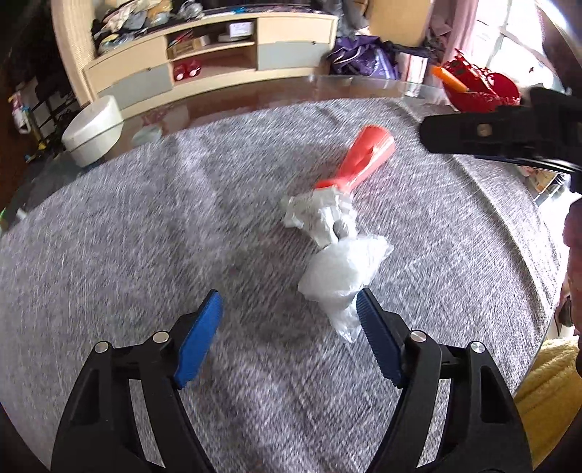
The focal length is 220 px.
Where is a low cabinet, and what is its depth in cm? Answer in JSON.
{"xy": [218, 54], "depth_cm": 105.2}
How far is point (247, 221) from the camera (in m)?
0.16
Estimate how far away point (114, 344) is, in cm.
10.4
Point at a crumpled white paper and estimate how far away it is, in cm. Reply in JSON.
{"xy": [320, 215], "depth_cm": 12.9}
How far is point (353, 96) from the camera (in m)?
0.30
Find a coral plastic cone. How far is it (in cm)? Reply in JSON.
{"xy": [363, 160], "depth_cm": 16.0}
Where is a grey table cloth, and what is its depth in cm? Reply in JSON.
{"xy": [145, 254], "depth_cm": 14.0}
